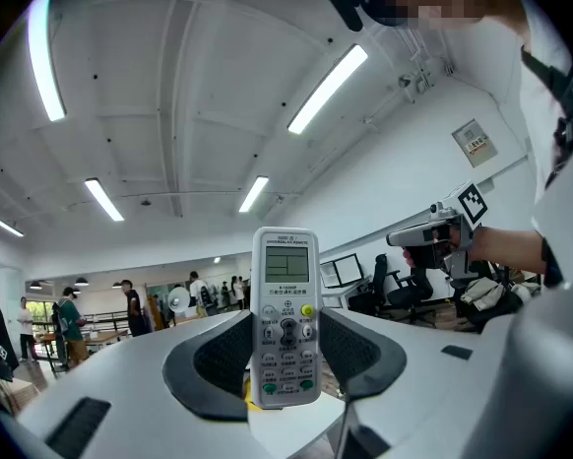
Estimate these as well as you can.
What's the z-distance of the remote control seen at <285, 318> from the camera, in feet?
Approx. 0.3 ft
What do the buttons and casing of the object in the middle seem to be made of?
Plastic
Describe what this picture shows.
A gripper holds up a white remote control in a large white room with strip lights, office chairs and several people in the background.
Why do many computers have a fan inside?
The fan moves air to keep the parts from getting too hot.
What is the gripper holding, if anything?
A white remote control
